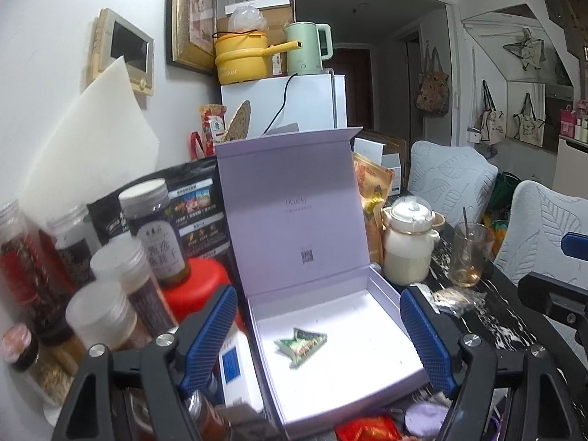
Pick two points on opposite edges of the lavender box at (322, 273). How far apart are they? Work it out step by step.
Actual size ≈ 22.0 cm
Edge pixels: (245, 294), (369, 261)
Apparent size = √((369 − 245)² + (294 − 261)²) = 128 px
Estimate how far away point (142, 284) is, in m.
0.19
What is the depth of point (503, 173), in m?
1.79
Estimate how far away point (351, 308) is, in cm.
42.6
